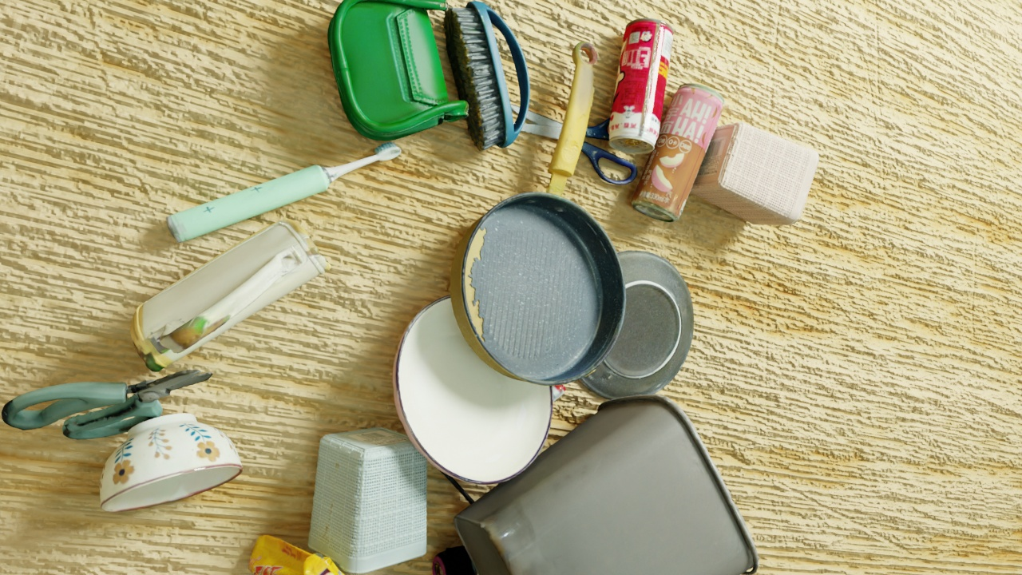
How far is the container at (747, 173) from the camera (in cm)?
84.5
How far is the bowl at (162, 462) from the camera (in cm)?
64.1
